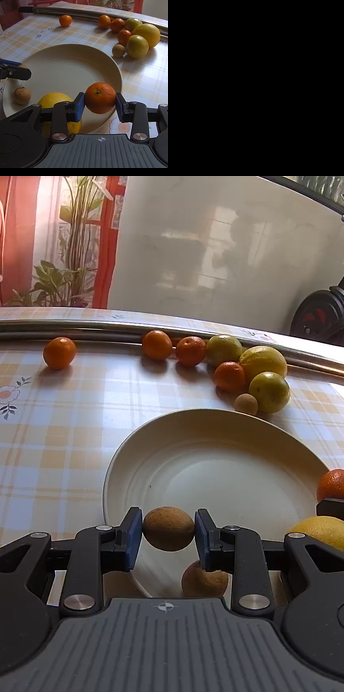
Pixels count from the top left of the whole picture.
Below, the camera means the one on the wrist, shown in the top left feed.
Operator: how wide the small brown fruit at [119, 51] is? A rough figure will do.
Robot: approximately 27 mm
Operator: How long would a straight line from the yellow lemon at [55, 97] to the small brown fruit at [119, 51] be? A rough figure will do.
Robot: approximately 173 mm
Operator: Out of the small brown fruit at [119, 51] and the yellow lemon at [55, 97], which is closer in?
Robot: the yellow lemon
